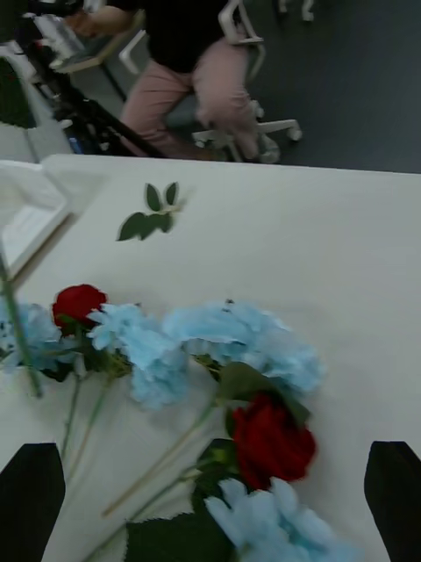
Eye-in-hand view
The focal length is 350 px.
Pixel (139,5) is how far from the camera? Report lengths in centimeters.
128.5
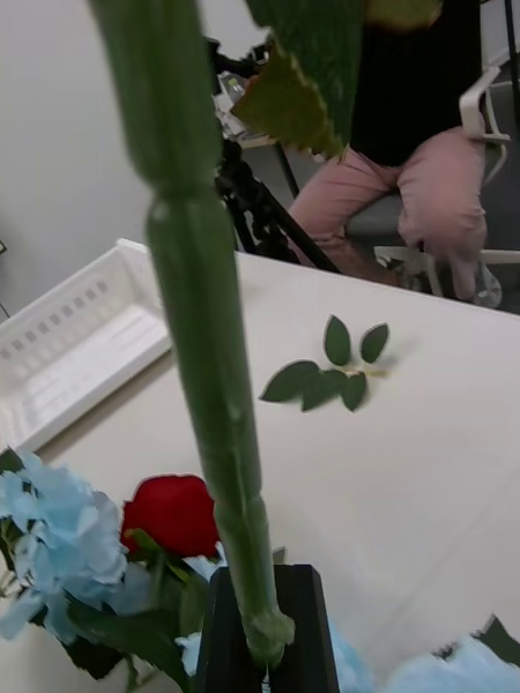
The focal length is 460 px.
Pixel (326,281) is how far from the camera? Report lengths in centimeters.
64.0
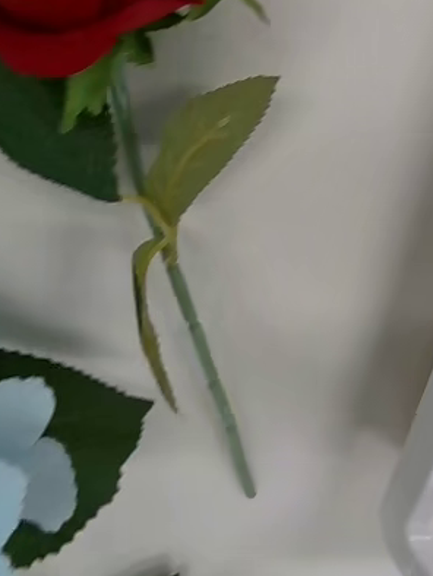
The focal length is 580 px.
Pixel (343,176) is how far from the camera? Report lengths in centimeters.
21.2
